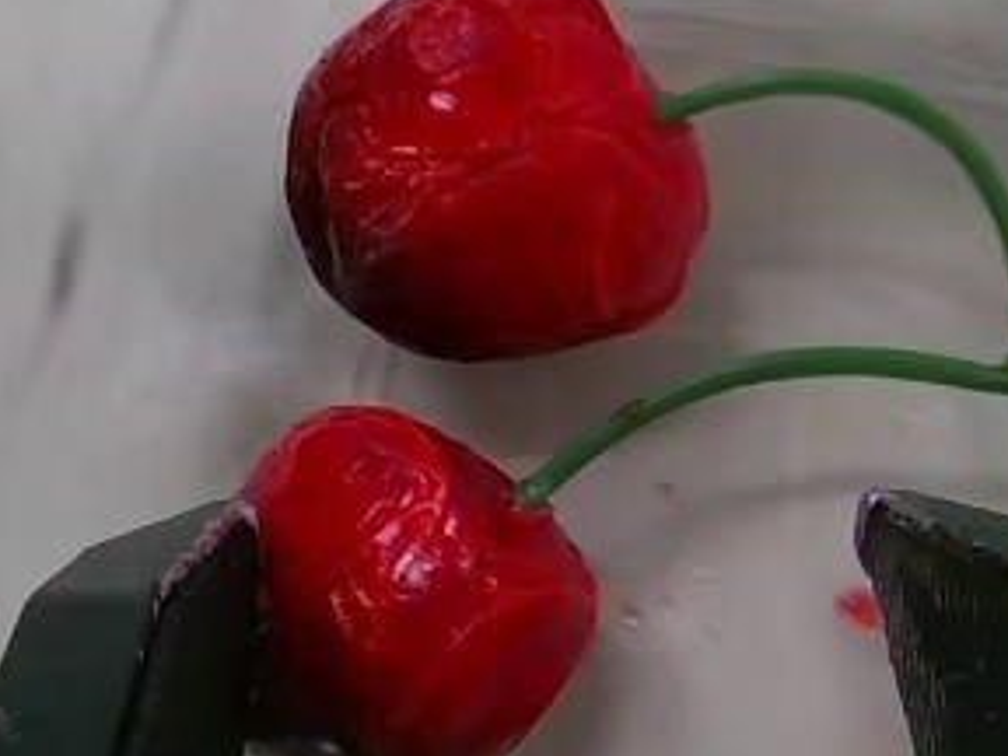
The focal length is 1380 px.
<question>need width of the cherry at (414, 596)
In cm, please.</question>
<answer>3 centimeters</answer>
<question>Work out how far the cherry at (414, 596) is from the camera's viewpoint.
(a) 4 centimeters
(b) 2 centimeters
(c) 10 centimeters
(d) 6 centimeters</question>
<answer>c</answer>
